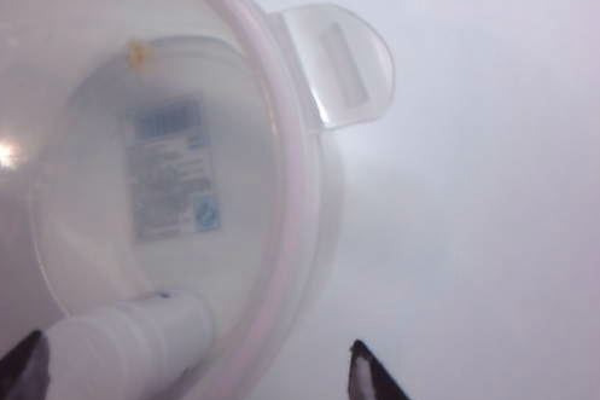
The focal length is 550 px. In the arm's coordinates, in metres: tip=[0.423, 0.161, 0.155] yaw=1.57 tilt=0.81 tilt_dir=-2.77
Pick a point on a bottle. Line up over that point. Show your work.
Bottle: pixel (127, 348)
Spot straight below the gripper: (271, 309)
Offset right in the picture ≈ -0.050 m
Offset up in the picture ≈ -0.017 m
Picture right, in the arm's axes = (cos(yaw), sin(yaw)) = (cos(1.57), sin(1.57)) = (0.001, 1.000)
Picture up, in the arm's axes = (-sin(yaw), cos(yaw)) = (-1.000, 0.001)
Move = offset right · picture right + offset up · picture up = -0.050 · (0.001, 1.000) + (-0.017) · (-1.000, 0.001) = (0.017, -0.050) m
Target = tip + move = (0.423, 0.161) + (0.017, -0.050) = (0.440, 0.111) m
Distance to move = √(0.017² + (-0.050)²) = 0.053 m
Lined up to begin with (within 0.02 m)? 0.053 ≥ 0.02, so no
